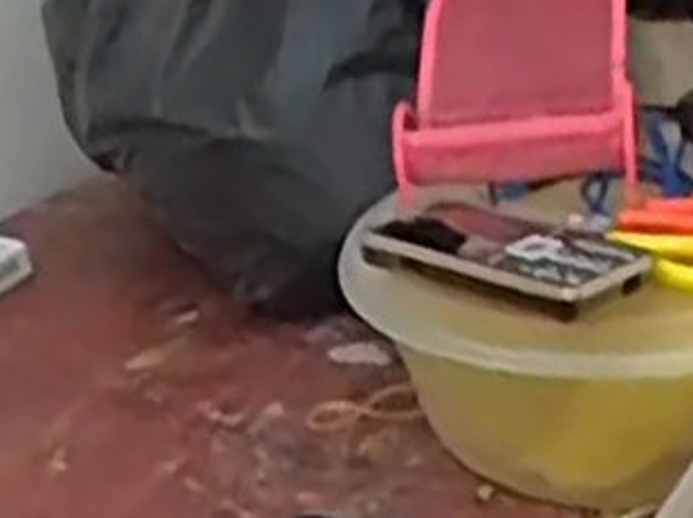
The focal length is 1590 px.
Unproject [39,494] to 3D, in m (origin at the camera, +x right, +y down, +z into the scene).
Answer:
(-0.140, 0.108, 0.740)

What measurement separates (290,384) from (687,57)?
1.022 ft

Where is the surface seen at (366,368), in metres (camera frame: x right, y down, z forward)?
(0.010, 0.056, 0.812)

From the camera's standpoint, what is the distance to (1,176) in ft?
6.096

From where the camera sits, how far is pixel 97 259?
3.411 feet

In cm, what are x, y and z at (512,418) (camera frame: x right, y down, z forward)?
(7.5, 7.2, 71.2)

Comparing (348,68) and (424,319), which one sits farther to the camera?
(348,68)

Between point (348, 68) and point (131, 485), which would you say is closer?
point (131, 485)

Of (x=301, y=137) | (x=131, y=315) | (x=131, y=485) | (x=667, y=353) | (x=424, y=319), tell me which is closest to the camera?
(x=667, y=353)

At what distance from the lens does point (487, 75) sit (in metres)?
0.854

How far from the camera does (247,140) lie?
0.834 m

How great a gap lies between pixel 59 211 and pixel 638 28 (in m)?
0.416

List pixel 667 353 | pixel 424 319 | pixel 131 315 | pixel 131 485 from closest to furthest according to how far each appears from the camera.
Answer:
pixel 667 353 < pixel 424 319 < pixel 131 485 < pixel 131 315

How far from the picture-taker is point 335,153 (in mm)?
854

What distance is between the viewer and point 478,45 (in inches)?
33.55

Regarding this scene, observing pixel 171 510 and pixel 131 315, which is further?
pixel 131 315

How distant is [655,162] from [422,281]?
18.7 centimetres

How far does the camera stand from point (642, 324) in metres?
0.605

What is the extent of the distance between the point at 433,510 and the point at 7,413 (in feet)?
0.855

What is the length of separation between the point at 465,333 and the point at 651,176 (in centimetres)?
19.2

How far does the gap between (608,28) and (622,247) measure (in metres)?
0.207

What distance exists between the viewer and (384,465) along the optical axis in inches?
28.71

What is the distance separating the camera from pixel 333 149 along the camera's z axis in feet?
2.797
